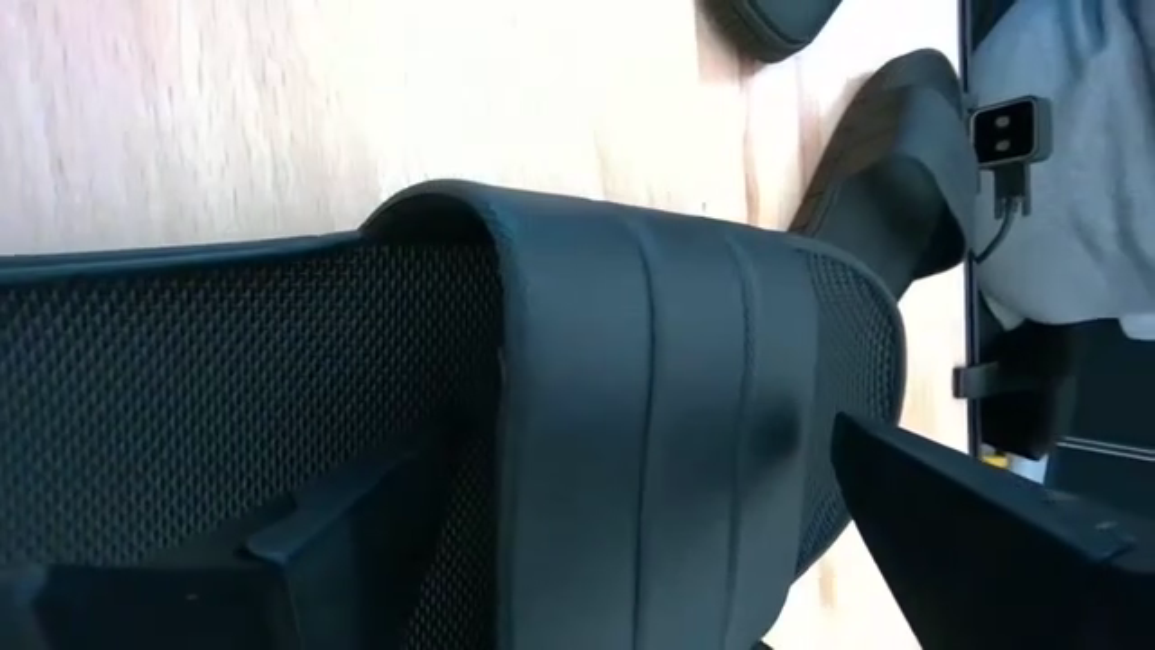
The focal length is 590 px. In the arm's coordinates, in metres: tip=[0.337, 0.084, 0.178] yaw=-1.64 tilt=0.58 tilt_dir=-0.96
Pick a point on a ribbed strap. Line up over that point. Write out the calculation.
Ribbed strap: at (668, 416)
Going straight down, the gripper lands at: (636, 433)
Gap right in the image ≈ 0.000 m
Gap up in the image ≈ 0.005 m
Image right, in the arm's axes = (cos(yaw), sin(yaw)) = (cos(-1.64), sin(-1.64)) = (-0.069, -0.998)
Image up, in the arm's axes = (-sin(yaw), cos(yaw)) = (0.998, -0.069)
Move = gap right · image right + gap up · image up = 0.000 · (-0.069, -0.998) + 0.005 · (0.998, -0.069) = (0.005, 0.000) m
Target = tip + move = (0.337, 0.084) + (0.005, 0.000) = (0.342, 0.084) m
Distance to move = √(0.005² + 0.000²) = 0.005 m
Lined up already (within 0.02 m)? 0.005 < 0.02, so yes
